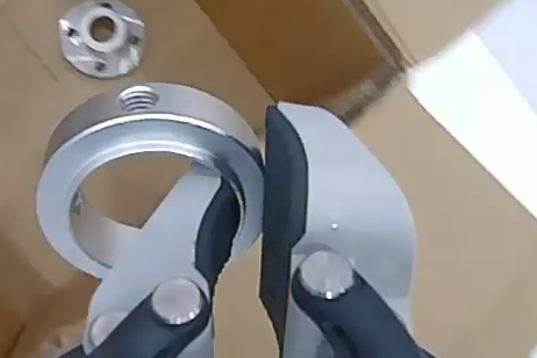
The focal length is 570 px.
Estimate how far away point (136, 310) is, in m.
0.085
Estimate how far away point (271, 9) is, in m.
0.324
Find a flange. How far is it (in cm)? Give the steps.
Position in the image: (104, 40)
Edges: (59, 42), (146, 36)
Size in the image = sqrt((146 - 59)^2 + (42 - 36)^2) = 87 px
Actual size: about 5.5 cm
Depth = focal length * actual size / size in the image = 570 * 5.5 / 87 = 36.0 cm
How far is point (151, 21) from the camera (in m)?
0.386
